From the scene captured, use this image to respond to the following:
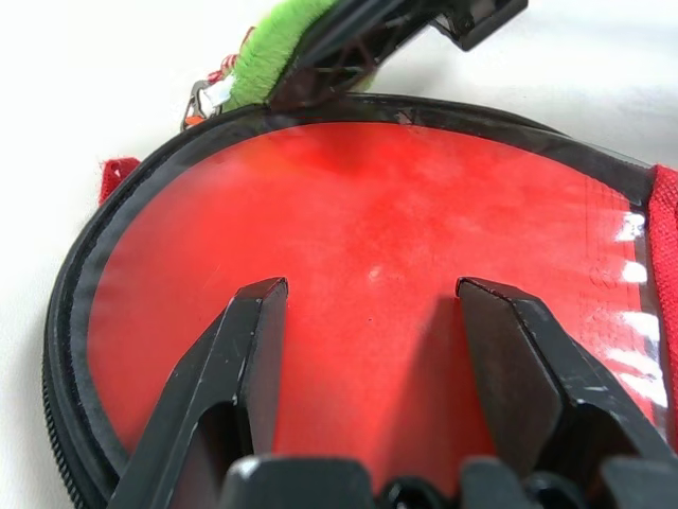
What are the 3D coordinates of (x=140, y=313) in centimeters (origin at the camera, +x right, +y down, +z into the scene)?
(-5.1, 1.5, 10.7)

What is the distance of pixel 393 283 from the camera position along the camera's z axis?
0.12m

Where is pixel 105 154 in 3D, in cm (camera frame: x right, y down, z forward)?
(-9.6, -4.2, 16.9)

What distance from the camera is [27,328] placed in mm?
117

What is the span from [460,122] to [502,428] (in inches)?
4.53

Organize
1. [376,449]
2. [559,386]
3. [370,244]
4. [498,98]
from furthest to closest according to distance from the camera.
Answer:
[498,98] > [370,244] > [376,449] > [559,386]

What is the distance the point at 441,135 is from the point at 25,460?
0.506 ft

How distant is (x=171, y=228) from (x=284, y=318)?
0.05m

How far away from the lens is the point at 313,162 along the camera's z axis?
0.14 metres

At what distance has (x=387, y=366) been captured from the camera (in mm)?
102

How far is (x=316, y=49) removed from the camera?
13.1 cm

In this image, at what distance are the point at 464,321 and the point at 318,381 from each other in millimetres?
40

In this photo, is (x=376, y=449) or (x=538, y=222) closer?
(x=376, y=449)

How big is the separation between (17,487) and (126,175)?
0.322 ft

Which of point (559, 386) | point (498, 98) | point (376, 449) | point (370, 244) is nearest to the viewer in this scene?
point (559, 386)

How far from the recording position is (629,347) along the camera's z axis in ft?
0.33

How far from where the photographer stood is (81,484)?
76mm

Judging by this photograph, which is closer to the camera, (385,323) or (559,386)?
(559,386)

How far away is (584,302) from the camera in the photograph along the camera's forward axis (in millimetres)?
110

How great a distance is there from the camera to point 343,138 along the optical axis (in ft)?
0.50

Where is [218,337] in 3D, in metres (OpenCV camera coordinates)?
(-0.020, 0.014, 0.071)

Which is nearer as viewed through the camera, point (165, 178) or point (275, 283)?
point (275, 283)

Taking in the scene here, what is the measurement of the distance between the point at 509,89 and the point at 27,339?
0.22 m
